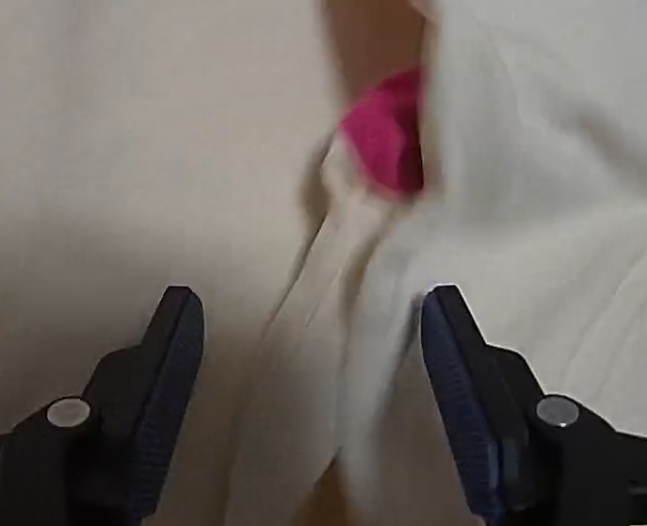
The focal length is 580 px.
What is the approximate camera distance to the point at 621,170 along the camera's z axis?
16.3cm

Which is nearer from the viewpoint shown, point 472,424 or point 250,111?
point 472,424

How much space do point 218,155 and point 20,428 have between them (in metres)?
0.075

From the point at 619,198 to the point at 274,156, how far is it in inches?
4.38

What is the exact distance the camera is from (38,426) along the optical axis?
0.074 meters

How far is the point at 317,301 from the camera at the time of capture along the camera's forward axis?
12.6cm

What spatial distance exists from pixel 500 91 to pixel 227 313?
8.0 cm

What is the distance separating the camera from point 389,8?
141 mm

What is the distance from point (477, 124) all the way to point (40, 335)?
10.4 centimetres

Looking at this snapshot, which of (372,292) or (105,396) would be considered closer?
(105,396)

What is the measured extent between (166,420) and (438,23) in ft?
0.317

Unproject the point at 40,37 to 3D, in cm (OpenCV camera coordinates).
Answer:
(-5.7, -4.3, 9.9)

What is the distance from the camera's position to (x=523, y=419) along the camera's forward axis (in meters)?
0.083

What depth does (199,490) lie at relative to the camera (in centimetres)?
11.8

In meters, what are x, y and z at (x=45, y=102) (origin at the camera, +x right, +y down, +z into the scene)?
(-0.056, -0.030, 0.103)

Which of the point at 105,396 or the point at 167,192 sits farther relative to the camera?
the point at 167,192

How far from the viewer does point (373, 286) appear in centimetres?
12.2

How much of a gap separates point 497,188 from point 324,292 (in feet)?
0.160

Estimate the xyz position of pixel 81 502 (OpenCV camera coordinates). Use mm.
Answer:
(-32, 34, 69)

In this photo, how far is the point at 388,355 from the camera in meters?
0.121

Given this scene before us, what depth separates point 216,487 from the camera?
120mm
